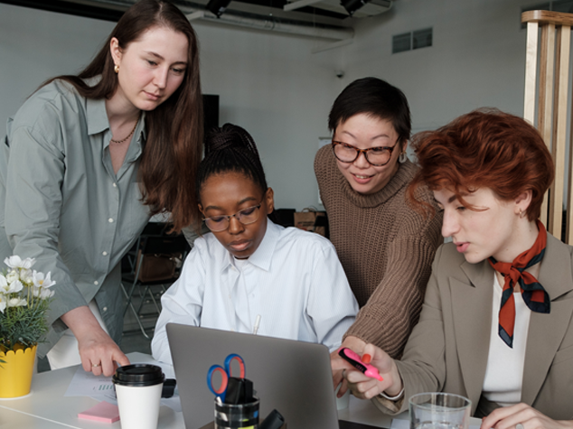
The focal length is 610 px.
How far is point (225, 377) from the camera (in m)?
0.92
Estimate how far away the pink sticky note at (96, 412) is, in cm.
130.8
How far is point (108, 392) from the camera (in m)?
1.51
